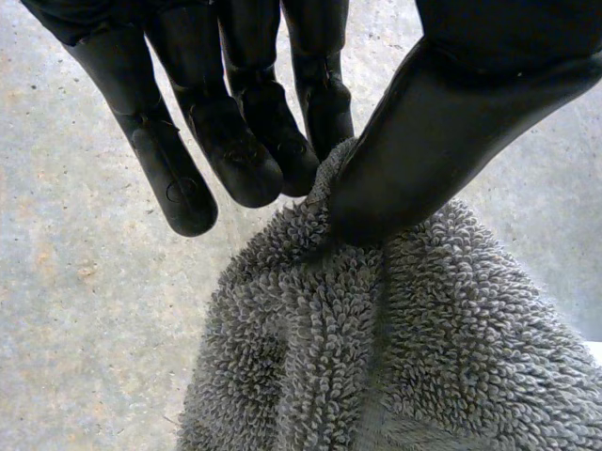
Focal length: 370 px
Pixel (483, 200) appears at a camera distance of 94.1cm.
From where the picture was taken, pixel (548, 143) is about 108.1cm away.
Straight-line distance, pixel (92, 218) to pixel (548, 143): 120.1cm.
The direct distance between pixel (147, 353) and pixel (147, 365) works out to 1.8cm.
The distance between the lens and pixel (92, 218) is 61.8cm.
